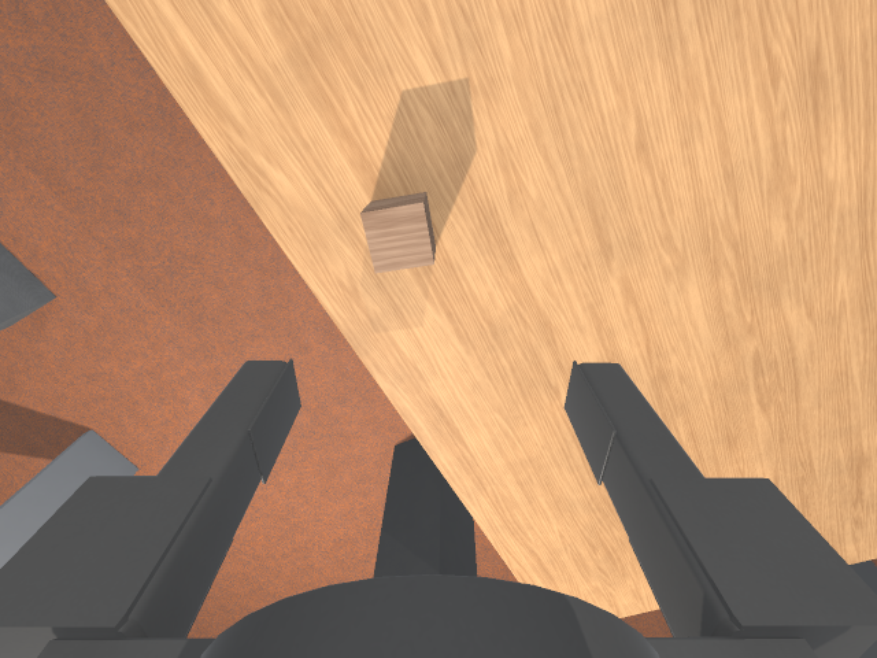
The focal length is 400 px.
> Side of the cube with respect to the end effector: left or right? Answer in a sentence.
The cube lies to the gripper's left.
> tcp to the cube along the approach axis, how far
[cm] A rough figure will do. Answer in a sentence.
The forward distance from the fingertips along the gripper's axis to the cube is 18 centimeters.
> How far across, left or right, is the surface at 339,114 from the jaws? [cm] A rough figure will do. Answer in a sentence.
The arm's lateral step to align the jaws with the surface at 339,114 is 7 centimeters left.
> What direction, left or right, puts the gripper in line with the surface at 724,129? Answer in a sentence.
Relative to the end effector, the surface at 724,129 falls on the right.
> how much the gripper must go left-right, up-down and front-back for touching the surface at 720,181? [cm] A rough figure will do. Answer in a sentence.
Your fingertips get to the surface at 720,181 if you move the hand 21 centimeters right, 3 centimeters up and 21 centimeters forward.
> From the camera's perspective on the wrist, up or down to point at the surface at 724,129? Answer in a sentence.
As shown by the wrist cam, the gripper reaches the surface at 724,129 in aim by moving up.
> Going by the picture from the wrist, should the gripper shift up or shift down to point at the surface at 339,114? Answer in a sentence.
Per the wrist feed, pointing the jaws at the surface at 339,114 needs a move up.
